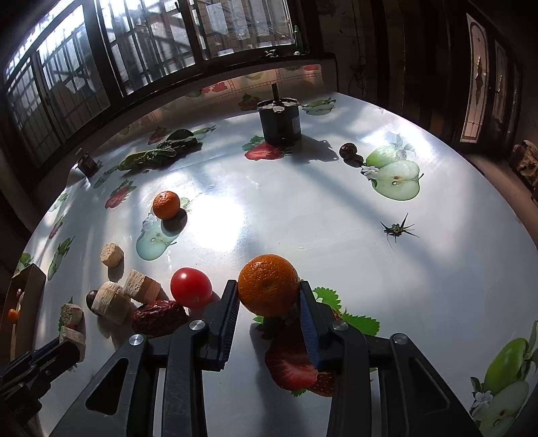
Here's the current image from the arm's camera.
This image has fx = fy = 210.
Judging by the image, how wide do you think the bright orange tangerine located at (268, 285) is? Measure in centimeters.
Around 3.3 centimeters across.

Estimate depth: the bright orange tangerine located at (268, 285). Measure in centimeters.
The camera is 10.4 centimeters from the bright orange tangerine located at (268, 285).

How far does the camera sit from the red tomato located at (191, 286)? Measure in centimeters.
It's 12.6 centimeters away.

